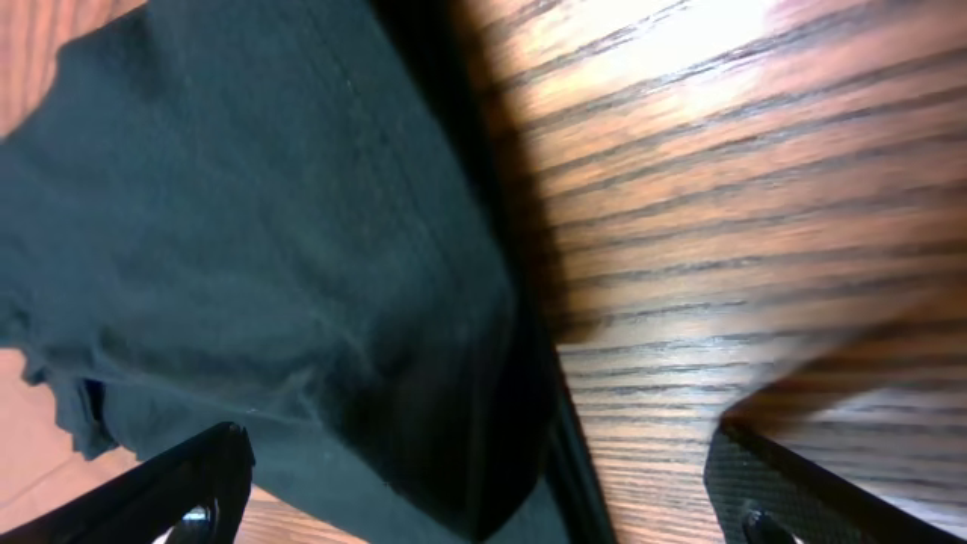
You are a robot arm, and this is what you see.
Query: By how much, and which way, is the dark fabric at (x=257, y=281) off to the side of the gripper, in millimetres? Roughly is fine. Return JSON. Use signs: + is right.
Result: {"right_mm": -72}
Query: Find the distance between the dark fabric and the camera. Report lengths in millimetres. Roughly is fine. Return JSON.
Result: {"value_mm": 158}
